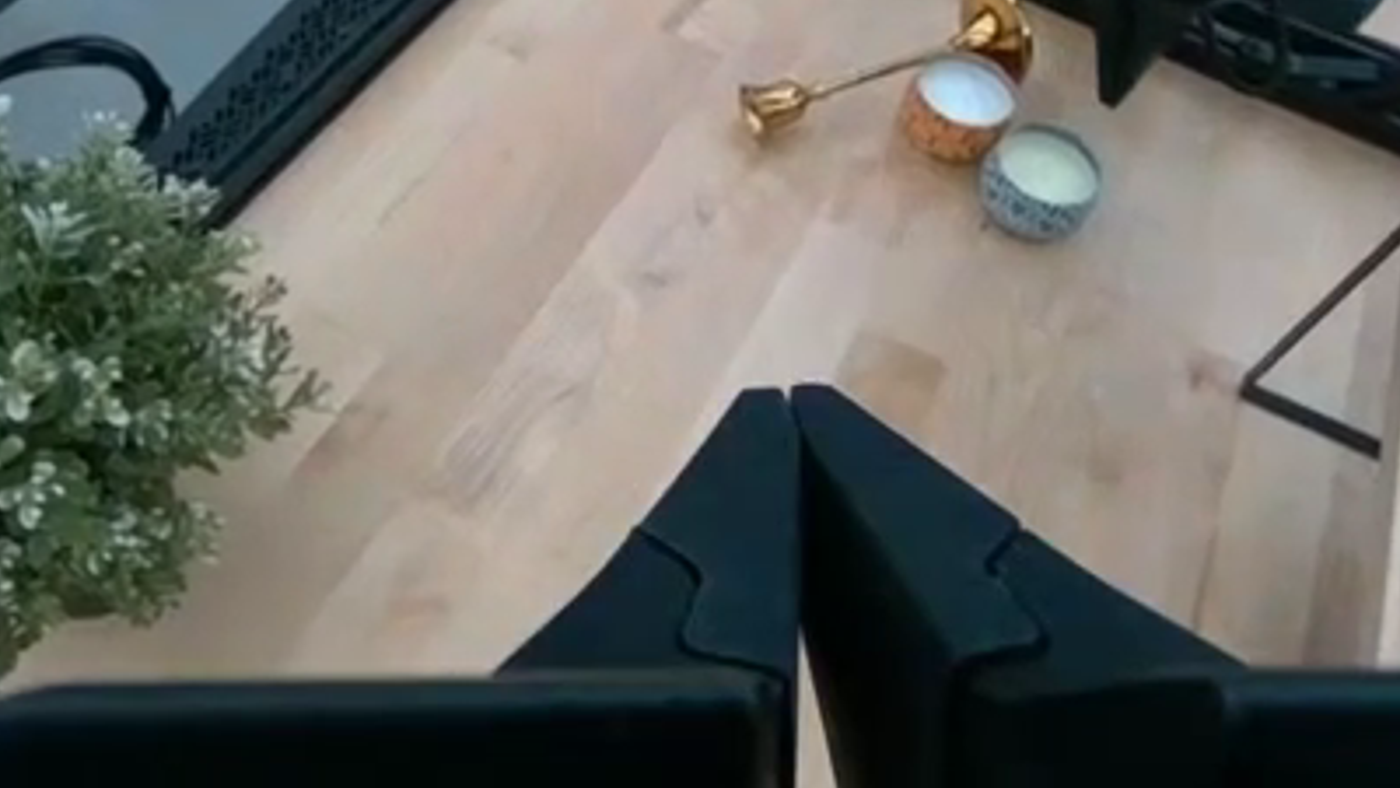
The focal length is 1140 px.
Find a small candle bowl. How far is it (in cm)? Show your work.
Position in the image: (1037, 169)
Edges: (981, 183), (1100, 183)
Size in pixels = 1100 - 981 = 119 px
Actual size ≈ 6.3 cm
Distance = focal length · actual size / size in pixels = 1140 · 6.3 / 119 = 60.4 cm
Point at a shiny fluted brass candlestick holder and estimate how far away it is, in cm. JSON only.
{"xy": [992, 36], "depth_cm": 64.7}
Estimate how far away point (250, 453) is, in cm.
49.8
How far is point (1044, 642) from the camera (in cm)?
6.0
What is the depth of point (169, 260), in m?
0.365
